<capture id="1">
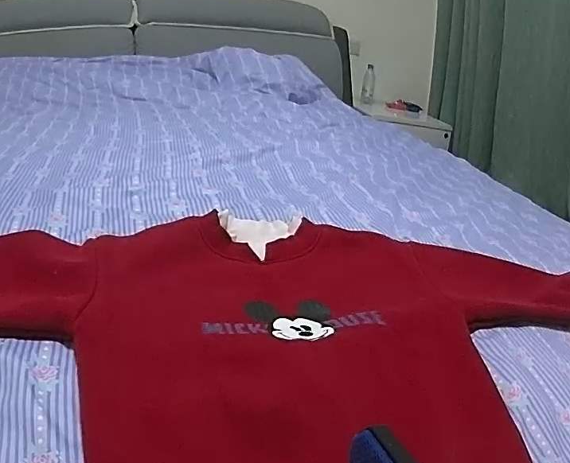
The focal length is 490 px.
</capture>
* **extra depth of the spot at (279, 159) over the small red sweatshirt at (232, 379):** 516 mm
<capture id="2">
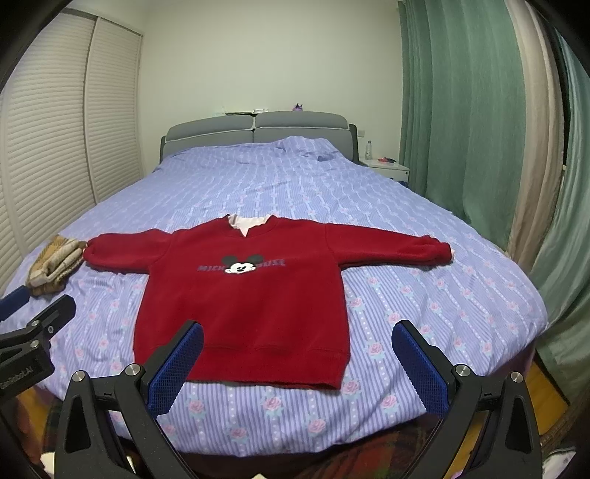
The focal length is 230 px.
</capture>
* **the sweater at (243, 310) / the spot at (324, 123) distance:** 1978 mm
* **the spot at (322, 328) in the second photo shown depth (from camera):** 301 mm
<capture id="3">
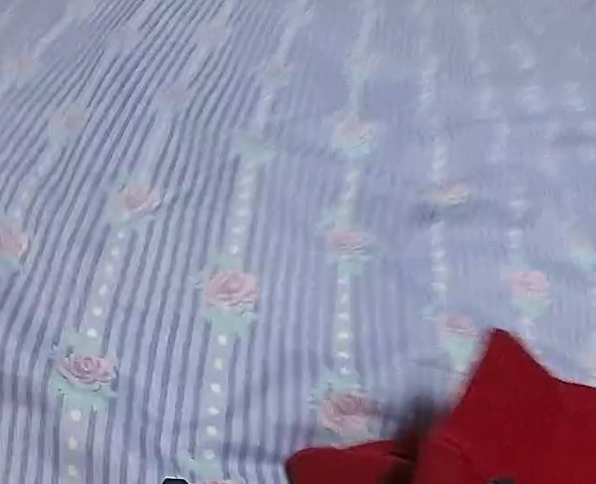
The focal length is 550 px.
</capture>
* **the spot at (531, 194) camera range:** 317 mm
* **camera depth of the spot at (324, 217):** 257 mm
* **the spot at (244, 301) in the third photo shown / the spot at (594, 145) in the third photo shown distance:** 331 mm
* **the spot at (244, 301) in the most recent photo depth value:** 218 mm
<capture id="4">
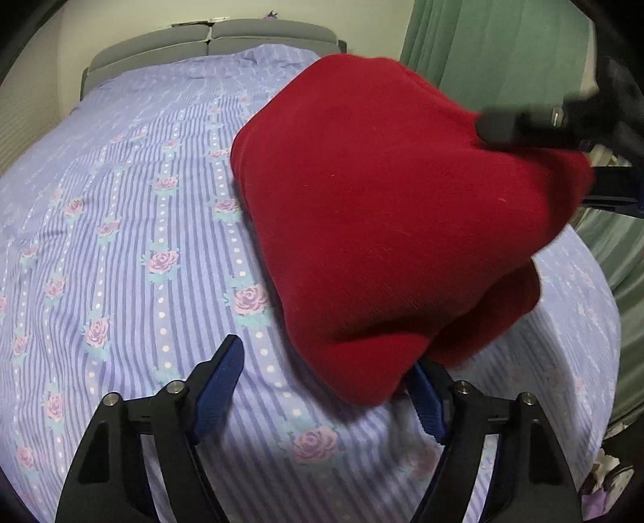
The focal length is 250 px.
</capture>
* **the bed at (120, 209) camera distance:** 149 mm
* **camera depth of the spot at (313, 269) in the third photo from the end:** 392 mm
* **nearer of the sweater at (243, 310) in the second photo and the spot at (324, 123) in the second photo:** the sweater at (243, 310) in the second photo
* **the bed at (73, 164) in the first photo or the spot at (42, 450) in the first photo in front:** the spot at (42, 450) in the first photo
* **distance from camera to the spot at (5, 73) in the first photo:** 1468 mm
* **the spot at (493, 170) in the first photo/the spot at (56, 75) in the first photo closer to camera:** the spot at (56, 75) in the first photo
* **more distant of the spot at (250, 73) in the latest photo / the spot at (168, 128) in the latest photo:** the spot at (250, 73) in the latest photo
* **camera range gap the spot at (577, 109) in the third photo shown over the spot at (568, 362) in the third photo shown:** 181 mm
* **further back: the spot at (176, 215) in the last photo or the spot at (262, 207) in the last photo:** the spot at (176, 215) in the last photo
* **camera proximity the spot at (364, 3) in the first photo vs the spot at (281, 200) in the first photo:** the spot at (281, 200) in the first photo
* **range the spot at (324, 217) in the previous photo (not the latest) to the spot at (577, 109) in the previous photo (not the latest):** 302 mm
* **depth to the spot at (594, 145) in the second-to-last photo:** 393 mm
